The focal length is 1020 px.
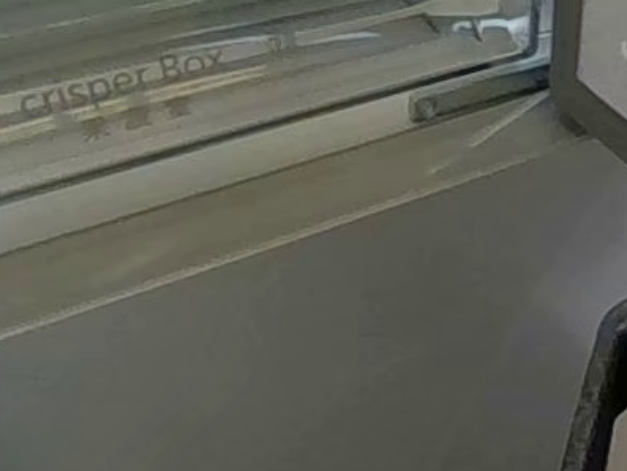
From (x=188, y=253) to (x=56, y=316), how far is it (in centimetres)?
7.0

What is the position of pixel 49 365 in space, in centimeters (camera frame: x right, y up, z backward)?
(-12.6, -6.6, -55.7)

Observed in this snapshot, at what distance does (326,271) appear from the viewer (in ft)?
1.955

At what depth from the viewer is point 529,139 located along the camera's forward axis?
0.615m

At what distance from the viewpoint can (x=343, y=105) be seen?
602 millimetres

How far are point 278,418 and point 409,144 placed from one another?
0.184m

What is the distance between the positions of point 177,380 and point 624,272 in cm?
31.6

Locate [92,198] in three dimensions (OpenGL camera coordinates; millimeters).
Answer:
(-107, 17, -575)

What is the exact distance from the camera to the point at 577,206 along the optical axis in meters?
0.652

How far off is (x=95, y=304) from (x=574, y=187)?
0.289m

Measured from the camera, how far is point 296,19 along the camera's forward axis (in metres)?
0.614

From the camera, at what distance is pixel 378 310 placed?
2.061 ft

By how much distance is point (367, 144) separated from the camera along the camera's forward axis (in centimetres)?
61.2

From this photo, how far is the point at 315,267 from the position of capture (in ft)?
1.939

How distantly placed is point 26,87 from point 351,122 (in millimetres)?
162

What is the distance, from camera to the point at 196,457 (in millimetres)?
633

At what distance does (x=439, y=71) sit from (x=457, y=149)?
0.046 metres

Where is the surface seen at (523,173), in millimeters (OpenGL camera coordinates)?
(125, 39, -613)
